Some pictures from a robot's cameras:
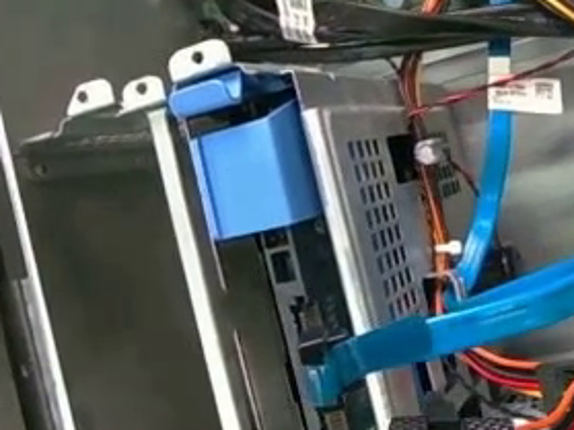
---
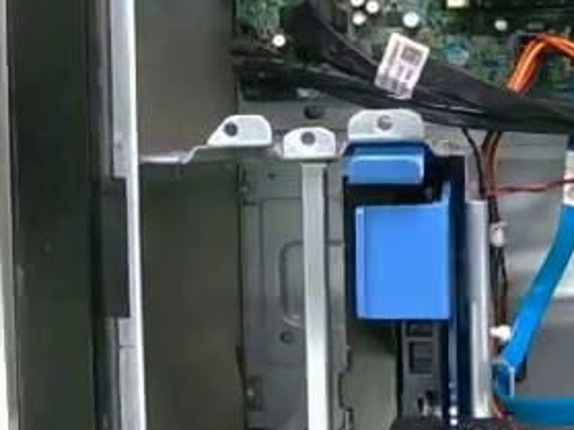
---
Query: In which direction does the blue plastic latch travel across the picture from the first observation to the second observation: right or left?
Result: right
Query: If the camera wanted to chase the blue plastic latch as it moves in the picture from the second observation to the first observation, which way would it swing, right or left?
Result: left
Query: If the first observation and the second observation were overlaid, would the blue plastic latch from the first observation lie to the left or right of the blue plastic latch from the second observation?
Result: left
